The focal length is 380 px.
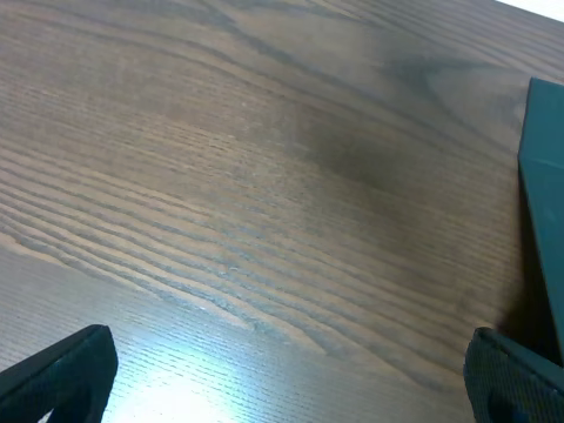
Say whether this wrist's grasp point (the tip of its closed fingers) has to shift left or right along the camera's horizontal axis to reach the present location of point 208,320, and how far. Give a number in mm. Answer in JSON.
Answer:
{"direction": "left", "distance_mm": 58}

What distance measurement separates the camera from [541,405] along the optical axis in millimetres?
67

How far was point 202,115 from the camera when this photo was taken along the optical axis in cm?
32.8

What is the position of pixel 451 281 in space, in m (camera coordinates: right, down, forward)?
(0.140, 0.058, 0.311)

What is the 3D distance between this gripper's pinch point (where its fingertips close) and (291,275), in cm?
21.4

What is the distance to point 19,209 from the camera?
0.311 meters

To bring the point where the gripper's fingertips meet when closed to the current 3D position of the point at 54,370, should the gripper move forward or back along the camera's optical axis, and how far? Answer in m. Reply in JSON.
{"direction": "back", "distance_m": 0.022}

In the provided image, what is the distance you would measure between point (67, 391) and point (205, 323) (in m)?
0.230

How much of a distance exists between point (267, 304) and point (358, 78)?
0.212 m

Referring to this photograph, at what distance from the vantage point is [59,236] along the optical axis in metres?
0.308

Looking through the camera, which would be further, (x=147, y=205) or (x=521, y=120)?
(x=521, y=120)

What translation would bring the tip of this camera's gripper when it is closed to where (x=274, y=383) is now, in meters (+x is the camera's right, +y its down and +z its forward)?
(-0.006, 0.100, 0.200)

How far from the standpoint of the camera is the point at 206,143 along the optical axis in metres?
0.324

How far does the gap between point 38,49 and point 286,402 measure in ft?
1.192

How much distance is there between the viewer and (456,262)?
31.4cm

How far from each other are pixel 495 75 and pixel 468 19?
60mm

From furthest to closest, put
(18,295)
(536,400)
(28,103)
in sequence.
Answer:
1. (28,103)
2. (18,295)
3. (536,400)

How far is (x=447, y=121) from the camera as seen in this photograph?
334mm

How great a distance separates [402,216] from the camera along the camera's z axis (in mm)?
319

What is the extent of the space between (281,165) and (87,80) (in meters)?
0.184

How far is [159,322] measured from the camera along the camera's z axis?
0.300 metres

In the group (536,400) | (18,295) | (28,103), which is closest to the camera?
(536,400)

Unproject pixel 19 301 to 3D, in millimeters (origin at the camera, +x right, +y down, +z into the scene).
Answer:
(-206, 71, 299)

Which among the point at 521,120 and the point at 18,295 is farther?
the point at 521,120

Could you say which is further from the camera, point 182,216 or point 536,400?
point 182,216

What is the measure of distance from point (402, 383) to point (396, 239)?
0.375ft

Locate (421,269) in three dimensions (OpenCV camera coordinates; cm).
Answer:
(11.5, 4.8, 31.2)
